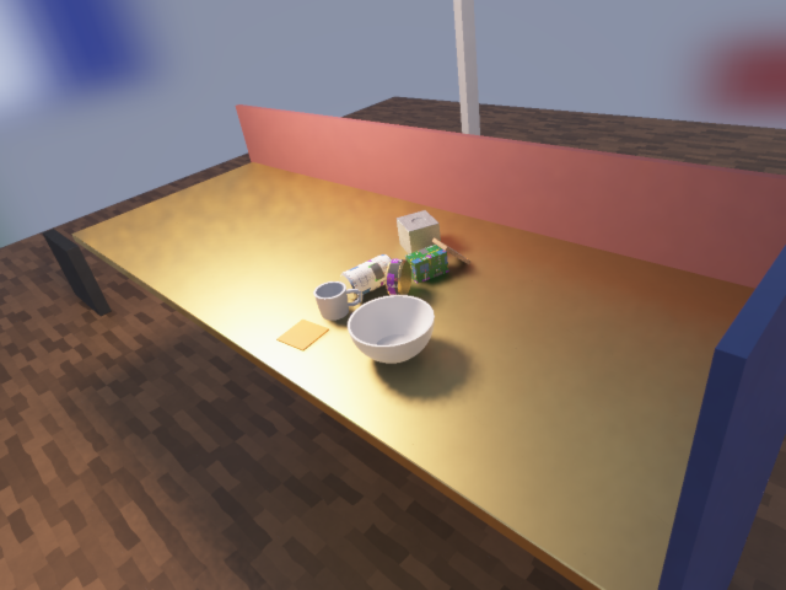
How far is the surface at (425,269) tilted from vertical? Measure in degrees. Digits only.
0
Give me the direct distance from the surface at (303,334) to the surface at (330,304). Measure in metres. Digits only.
0.09
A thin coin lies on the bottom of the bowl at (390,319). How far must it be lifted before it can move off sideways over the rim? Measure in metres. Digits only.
0.07
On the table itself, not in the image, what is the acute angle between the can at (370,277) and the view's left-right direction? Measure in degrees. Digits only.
36
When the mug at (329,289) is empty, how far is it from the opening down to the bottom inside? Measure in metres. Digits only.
0.05
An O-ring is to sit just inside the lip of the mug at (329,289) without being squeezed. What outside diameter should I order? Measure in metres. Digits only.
0.06
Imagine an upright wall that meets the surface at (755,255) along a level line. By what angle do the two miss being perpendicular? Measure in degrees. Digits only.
90
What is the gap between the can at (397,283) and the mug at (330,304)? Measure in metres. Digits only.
0.05
